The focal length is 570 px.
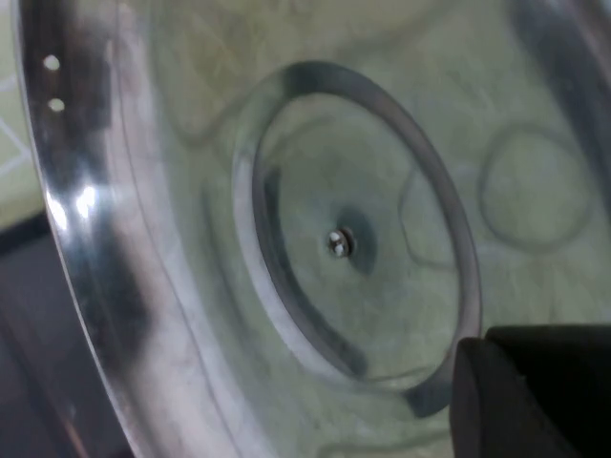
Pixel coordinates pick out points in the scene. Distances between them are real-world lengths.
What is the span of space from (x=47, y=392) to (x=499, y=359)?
27.2 cm

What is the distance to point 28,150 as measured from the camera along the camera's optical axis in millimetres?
336

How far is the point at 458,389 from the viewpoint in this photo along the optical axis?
107 mm

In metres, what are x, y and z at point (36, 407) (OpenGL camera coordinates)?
(-0.138, -0.089, -0.303)

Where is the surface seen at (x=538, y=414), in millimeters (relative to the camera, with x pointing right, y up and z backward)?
(34, -25, -83)

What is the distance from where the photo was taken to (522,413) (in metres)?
0.082

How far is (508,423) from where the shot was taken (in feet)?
0.263

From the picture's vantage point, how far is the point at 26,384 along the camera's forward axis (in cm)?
30.4

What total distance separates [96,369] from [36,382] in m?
0.033

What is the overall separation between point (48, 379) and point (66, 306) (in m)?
0.039

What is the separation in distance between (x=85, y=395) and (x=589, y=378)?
273mm

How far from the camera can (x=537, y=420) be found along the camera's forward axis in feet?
0.264

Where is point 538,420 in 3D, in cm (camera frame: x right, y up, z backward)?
(3.3, -2.6, -8.1)

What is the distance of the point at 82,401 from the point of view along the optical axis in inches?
12.15

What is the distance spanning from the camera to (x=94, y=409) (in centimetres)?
30.9

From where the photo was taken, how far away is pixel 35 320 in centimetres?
31.4
